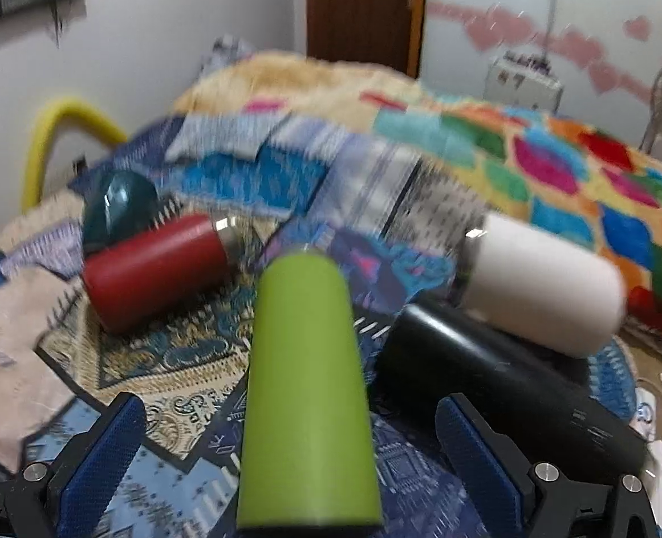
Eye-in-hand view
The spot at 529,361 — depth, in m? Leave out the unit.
0.171

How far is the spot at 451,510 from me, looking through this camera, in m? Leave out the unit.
0.162

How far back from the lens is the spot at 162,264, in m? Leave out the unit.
0.231

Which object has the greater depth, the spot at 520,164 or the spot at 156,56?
spot at 156,56

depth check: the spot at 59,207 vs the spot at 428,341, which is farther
spot at 59,207

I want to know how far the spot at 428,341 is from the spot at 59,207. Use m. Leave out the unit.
0.669

